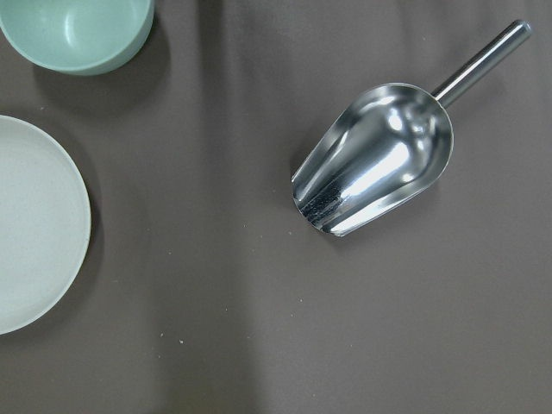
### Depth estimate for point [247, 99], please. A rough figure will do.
About 38 centimeters

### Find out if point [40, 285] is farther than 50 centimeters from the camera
No

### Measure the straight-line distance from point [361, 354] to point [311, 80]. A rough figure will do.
About 26 centimeters

